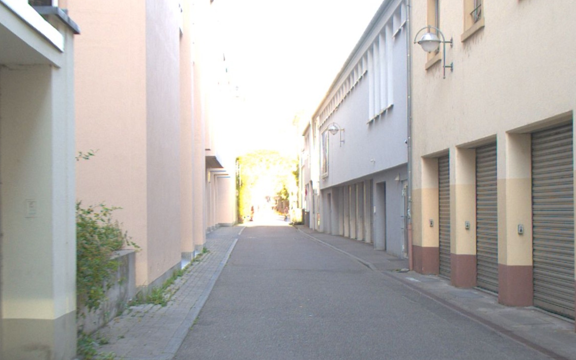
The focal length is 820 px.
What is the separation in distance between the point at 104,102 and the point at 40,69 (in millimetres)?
5886

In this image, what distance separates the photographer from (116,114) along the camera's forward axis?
1303 cm

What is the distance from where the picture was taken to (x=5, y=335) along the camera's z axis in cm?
716

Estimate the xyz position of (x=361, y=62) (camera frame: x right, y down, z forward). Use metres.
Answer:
(2.90, -4.46, 33.19)

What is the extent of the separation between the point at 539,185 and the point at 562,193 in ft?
3.38

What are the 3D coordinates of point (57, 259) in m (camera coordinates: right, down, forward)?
(-2.08, 0.68, 7.30)

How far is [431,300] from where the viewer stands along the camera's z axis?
14749 millimetres

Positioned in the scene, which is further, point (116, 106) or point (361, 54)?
point (361, 54)

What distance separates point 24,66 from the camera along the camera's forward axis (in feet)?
23.8

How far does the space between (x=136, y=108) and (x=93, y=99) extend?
69 cm

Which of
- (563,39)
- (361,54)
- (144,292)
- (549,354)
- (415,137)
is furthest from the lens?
(361,54)

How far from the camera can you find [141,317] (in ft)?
35.5

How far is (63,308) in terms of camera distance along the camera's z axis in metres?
7.43

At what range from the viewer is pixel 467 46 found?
1667 centimetres

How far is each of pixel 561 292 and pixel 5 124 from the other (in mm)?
8959

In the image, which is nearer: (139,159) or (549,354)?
(549,354)

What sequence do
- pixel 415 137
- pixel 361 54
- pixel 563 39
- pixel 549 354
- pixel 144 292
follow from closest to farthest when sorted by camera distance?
pixel 549 354 < pixel 563 39 < pixel 144 292 < pixel 415 137 < pixel 361 54

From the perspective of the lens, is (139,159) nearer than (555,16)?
No

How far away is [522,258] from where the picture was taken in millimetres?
14078

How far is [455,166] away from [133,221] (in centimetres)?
765

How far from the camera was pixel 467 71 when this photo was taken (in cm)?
1666

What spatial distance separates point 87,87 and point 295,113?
62633 millimetres

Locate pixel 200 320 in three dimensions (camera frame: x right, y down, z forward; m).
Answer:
(-1.25, 1.89, 11.52)
